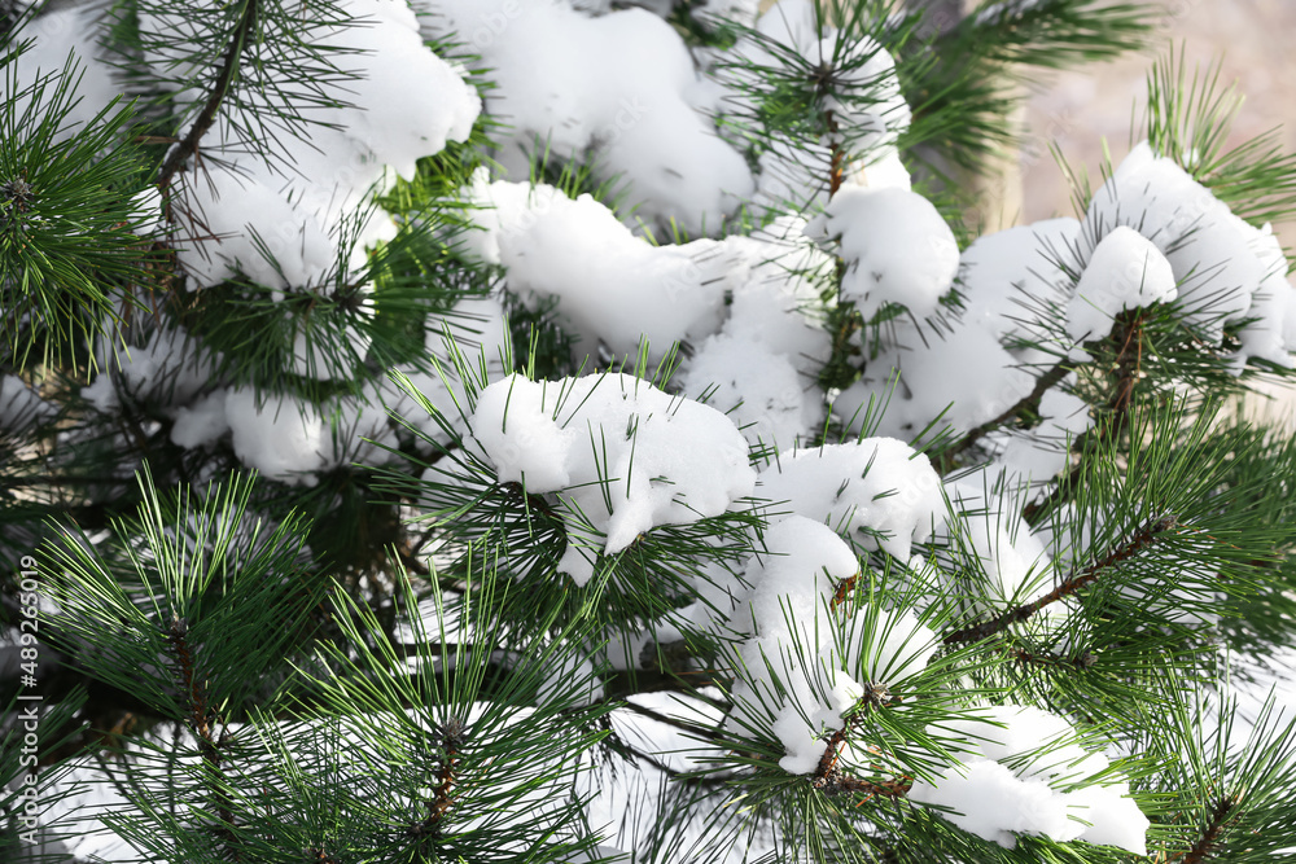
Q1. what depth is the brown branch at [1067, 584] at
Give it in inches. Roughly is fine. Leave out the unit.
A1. 27

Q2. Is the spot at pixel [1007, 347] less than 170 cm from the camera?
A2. Yes

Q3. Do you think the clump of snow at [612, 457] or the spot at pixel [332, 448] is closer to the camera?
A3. clump of snow at [612, 457]

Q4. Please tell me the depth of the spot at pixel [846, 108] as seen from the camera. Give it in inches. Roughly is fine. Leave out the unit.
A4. 34

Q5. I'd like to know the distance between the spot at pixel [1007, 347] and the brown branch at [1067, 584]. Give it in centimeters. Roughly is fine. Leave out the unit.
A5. 31

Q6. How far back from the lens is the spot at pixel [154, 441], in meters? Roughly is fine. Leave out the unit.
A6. 0.97

